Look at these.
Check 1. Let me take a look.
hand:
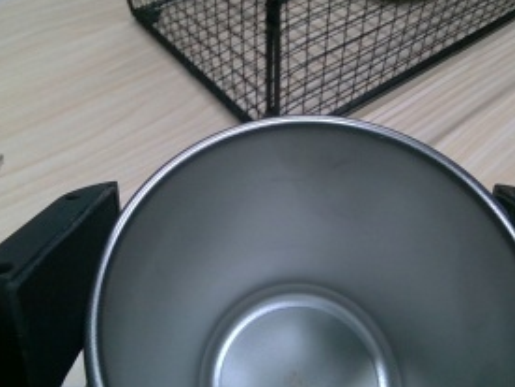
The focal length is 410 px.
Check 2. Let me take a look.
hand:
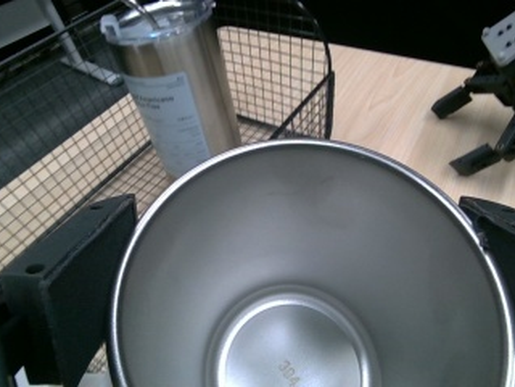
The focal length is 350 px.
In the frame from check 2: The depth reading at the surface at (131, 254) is 3 in.
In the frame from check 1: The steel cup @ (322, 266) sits 4 in from the camera.
